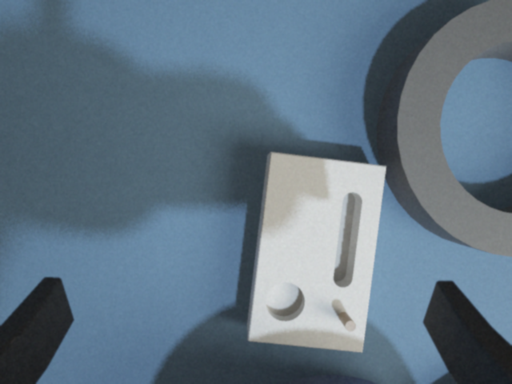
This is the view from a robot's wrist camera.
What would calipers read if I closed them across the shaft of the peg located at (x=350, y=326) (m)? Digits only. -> 0.005
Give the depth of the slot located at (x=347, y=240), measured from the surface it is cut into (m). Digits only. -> 0.010
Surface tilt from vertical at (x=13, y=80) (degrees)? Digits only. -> 90
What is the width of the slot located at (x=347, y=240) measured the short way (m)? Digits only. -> 0.009
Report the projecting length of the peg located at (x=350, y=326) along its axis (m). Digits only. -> 0.011
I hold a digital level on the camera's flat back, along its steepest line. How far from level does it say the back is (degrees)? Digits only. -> 3
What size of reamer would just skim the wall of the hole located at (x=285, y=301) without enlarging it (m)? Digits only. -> 0.018
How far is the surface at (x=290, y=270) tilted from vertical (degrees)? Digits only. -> 90
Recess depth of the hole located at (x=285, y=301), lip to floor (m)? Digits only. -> 0.006
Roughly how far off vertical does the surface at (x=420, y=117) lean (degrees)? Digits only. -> 90
